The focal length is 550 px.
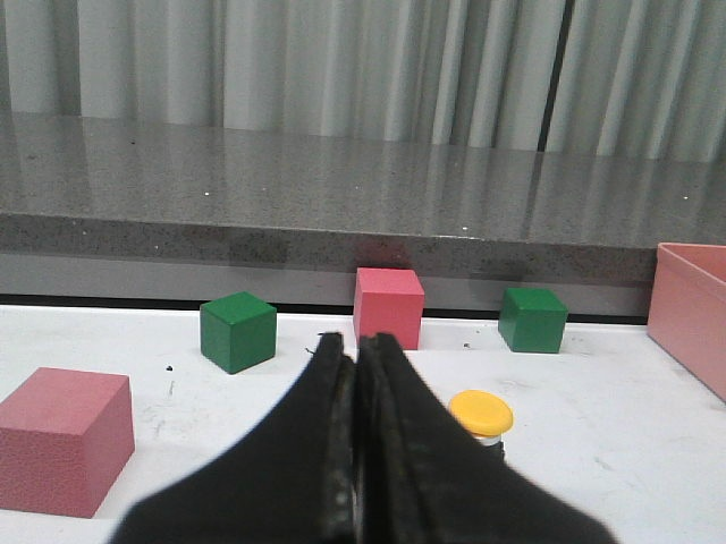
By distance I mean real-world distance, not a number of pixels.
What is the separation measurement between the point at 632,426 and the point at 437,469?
0.457m

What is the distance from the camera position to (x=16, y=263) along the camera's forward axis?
0.555 meters

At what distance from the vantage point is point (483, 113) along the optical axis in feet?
3.907

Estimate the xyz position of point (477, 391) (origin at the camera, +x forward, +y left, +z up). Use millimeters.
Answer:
(347, -70, -90)

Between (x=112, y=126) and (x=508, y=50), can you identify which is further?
(x=508, y=50)

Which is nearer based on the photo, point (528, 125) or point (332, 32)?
point (332, 32)

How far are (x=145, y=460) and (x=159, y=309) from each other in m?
0.226

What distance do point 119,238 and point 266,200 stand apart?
169 millimetres

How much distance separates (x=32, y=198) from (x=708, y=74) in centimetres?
131.9

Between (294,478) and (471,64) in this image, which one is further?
(471,64)

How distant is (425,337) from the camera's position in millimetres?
567

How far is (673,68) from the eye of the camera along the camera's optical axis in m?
1.184

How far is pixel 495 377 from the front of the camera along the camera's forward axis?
1.662ft

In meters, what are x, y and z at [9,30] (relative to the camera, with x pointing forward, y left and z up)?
(1.031, 0.653, 0.400)

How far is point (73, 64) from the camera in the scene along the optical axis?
3.624ft

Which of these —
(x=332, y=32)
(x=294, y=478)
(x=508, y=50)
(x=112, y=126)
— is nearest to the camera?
(x=294, y=478)

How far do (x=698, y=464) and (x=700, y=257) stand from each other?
256mm

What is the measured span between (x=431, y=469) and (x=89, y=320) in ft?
1.822

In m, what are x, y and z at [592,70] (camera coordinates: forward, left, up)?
(1.189, -0.485, 0.373)

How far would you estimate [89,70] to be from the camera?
107.3 cm

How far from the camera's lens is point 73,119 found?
3.457ft

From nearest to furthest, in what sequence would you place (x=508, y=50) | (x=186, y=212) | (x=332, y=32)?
(x=186, y=212), (x=332, y=32), (x=508, y=50)

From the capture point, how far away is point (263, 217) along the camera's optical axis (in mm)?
592
